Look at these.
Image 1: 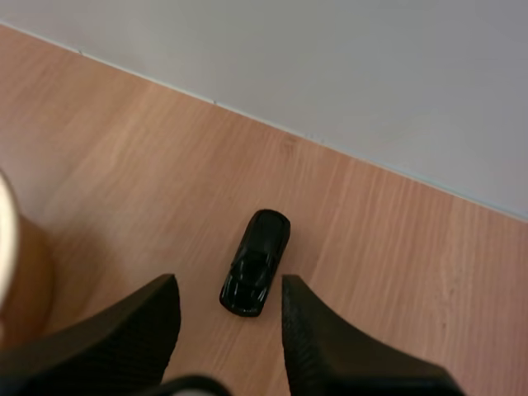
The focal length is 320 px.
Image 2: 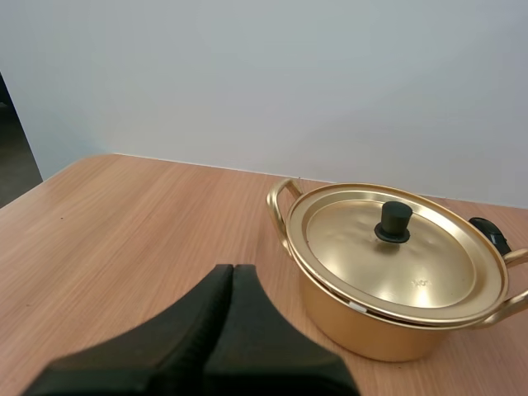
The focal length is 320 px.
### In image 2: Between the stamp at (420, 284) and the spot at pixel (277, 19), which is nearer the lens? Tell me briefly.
The stamp at (420, 284), by the look of it.

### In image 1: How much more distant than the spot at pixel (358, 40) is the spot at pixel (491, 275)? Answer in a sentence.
The spot at pixel (491, 275) is farther by 4 centimetres.

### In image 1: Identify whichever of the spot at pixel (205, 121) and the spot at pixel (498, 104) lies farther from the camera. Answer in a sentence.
I'd go with the spot at pixel (205, 121).

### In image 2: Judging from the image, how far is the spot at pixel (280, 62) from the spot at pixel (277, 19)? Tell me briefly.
Estimated: 5 centimetres.

